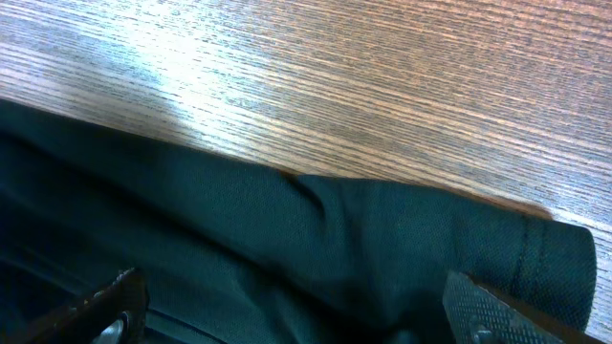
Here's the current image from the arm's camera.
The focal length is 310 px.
To be level with the dark fabric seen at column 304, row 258, the gripper must still advance 0.040 m.
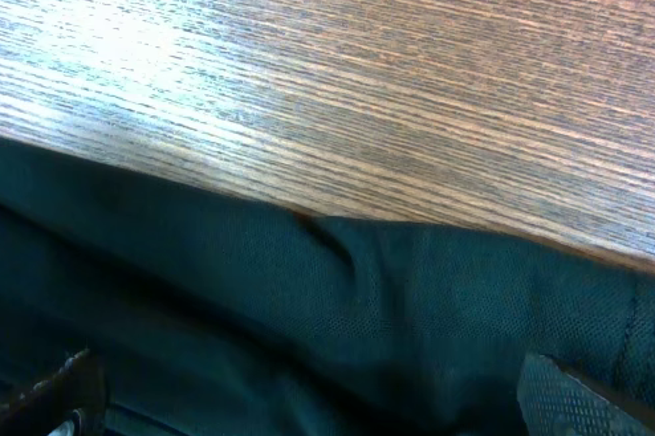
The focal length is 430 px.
To be level with the dark fabric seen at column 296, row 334, the gripper must still advance 0.041 m.
